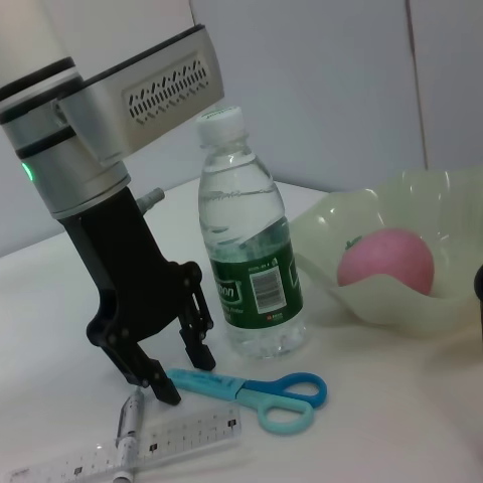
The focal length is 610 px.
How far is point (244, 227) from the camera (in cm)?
39.7
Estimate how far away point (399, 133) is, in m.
0.590
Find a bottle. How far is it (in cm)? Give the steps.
Position in the image: (251, 253)
Edge pixels: (217, 110), (275, 355)
Apparent size = sqrt((275 - 217)^2 + (355 - 110)^2) = 252 px
Actual size: about 17.8 cm
Distance = focal length * actual size / apparent size = 610 * 17.8 / 252 = 43.1 cm
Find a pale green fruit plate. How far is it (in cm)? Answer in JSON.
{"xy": [403, 303], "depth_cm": 39.4}
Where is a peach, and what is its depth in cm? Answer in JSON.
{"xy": [387, 264], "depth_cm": 42.1}
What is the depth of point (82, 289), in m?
0.664
